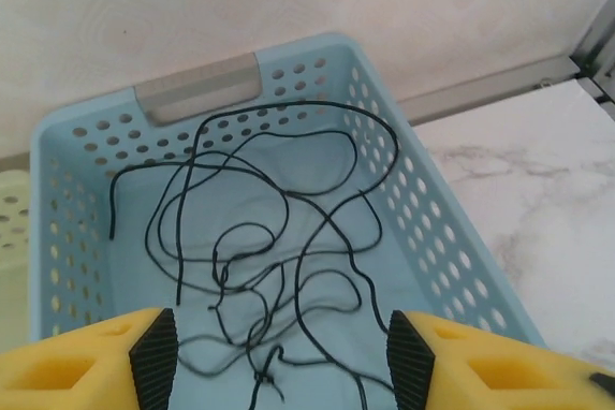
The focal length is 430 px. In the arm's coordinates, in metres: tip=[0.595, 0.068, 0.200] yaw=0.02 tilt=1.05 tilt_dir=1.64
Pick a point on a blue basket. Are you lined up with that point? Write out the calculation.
Blue basket: at (67, 218)
Spot straight below the gripper: (310, 406)
Gap right in the picture: about -0.134 m
Gap up in the picture: about 0.090 m
Picture right, in the arm's axes = (cos(yaw), sin(yaw)) = (cos(0.02), sin(0.02)) = (1.000, 0.020)
Picture up, in the arm's axes = (-sin(yaw), cos(yaw)) = (-0.020, 1.000)
Move = gap right * picture right + gap up * picture up = -0.134 * (1.000, 0.020) + 0.090 * (-0.020, 1.000) = (-0.136, 0.087) m
New position = tip + move = (0.595, 0.068) + (-0.136, 0.087) = (0.459, 0.155) m
Length of the move = sqrt((-0.136)^2 + 0.087^2) = 0.161 m
Lined up (within 0.02 m)? 0.161 >= 0.02, so no
